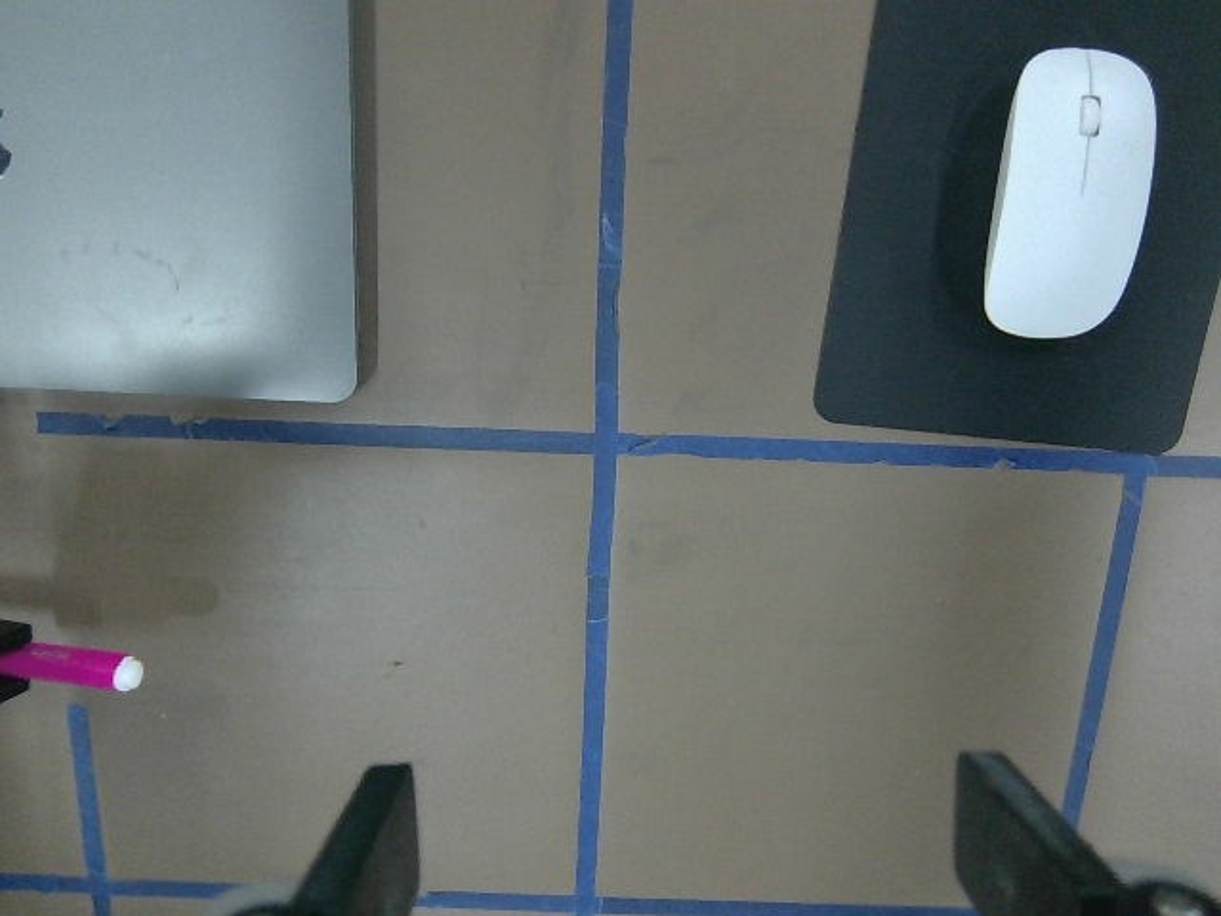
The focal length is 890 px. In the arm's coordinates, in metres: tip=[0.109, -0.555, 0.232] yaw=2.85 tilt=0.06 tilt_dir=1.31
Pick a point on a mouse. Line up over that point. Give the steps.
Mouse: pixel (1071, 205)
Going straight down, the gripper lands at: (641, 497)
Error right in the image ≈ 0.169 m
Error up in the image ≈ 0.120 m
Image right, in the arm's axes = (cos(yaw), sin(yaw)) = (cos(2.85), sin(2.85)) = (-0.958, 0.287)
Image up, in the arm's axes = (-sin(yaw), cos(yaw)) = (-0.287, -0.958)
Move = error right · image right + error up · image up = 0.169 · (-0.958, 0.287) + 0.120 · (-0.287, -0.958) = (-0.196, -0.066) m
Goal = tip + move = (0.109, -0.555) + (-0.196, -0.066) = (-0.087, -0.621) m
Length of the move = √((-0.196)² + (-0.066)²) = 0.207 m
Lined up to begin with (within 0.02 m)? 0.207 ≥ 0.02, so no
